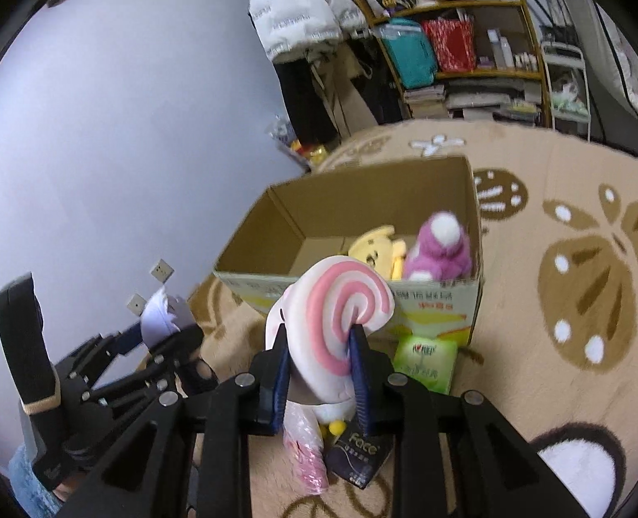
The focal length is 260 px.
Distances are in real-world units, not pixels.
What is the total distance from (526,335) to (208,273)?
128.6cm

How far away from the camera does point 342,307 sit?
11.6 centimetres

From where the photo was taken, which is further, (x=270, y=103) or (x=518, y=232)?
(x=270, y=103)

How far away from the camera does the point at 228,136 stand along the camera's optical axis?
1088mm

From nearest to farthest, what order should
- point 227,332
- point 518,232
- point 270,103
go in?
point 518,232
point 227,332
point 270,103

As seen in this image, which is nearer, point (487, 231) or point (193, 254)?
point (487, 231)

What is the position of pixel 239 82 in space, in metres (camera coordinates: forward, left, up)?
(1.019, 0.402, 0.896)

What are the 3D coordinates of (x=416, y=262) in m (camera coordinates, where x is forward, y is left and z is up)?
(0.182, -0.073, -0.003)

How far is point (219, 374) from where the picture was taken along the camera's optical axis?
298mm

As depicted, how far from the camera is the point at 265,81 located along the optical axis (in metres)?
1.10

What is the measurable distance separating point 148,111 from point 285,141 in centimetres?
69.8

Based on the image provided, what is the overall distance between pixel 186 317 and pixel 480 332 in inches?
10.09

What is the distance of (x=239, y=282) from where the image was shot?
23.8 cm

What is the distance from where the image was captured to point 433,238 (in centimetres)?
15.8

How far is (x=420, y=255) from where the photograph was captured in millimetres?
183

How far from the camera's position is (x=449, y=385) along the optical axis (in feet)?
0.55

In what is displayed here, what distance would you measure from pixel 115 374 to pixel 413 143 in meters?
1.54

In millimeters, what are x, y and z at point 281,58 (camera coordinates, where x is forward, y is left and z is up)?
(727, 138, 752)

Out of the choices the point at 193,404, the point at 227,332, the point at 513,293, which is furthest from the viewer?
the point at 227,332

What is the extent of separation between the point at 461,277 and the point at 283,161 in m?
1.32

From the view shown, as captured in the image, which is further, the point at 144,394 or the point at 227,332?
the point at 227,332

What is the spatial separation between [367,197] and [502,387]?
24.5 cm

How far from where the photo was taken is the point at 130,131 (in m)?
0.77
